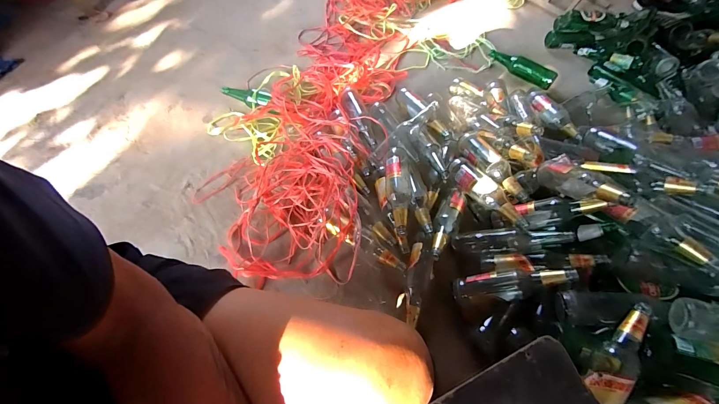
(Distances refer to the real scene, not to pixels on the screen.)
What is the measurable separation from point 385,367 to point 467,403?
350 millimetres

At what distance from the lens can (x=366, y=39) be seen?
1395 millimetres

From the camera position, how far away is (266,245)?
0.882 meters

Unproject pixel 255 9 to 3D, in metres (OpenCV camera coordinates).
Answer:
(-0.511, -0.945, 1.565)

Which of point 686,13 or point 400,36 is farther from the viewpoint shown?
point 686,13

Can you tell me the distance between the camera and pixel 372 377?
0.259m

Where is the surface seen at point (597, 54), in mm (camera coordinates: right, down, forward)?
(1008, -624, 1350)

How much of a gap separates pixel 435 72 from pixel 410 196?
68.5 centimetres

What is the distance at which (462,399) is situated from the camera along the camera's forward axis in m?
0.517

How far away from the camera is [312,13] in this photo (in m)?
1.528

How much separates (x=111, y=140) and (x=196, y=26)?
27.89 inches

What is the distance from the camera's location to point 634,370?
0.556m

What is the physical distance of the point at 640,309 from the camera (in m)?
0.594

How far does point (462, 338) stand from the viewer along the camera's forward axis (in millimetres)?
745

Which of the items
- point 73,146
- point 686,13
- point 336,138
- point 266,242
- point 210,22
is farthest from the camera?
point 686,13

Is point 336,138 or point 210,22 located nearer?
point 336,138

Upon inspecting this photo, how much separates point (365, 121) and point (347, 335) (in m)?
0.875

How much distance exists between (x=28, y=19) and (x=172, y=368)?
204.2 centimetres

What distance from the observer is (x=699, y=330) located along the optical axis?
1.988 ft

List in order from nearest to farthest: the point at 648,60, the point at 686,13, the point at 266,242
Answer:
the point at 266,242
the point at 648,60
the point at 686,13

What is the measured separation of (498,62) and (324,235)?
41.77 inches

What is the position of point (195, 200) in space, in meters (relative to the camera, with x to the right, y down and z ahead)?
(-0.484, -0.003, 0.940)

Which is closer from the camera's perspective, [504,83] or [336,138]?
[336,138]
